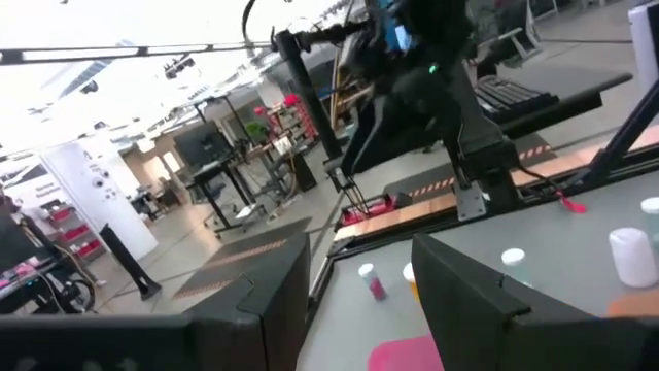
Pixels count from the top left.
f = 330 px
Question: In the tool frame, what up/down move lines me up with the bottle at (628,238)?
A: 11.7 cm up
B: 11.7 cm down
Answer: B

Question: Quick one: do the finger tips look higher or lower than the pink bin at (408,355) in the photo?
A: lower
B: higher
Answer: B

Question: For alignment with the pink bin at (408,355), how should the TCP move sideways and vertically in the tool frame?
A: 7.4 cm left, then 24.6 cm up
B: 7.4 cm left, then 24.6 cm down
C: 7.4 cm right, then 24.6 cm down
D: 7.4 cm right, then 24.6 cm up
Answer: C

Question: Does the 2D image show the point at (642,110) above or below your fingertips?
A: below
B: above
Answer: B

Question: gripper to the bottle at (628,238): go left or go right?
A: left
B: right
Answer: B

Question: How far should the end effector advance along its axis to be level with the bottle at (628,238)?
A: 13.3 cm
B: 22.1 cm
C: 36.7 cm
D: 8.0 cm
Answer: B

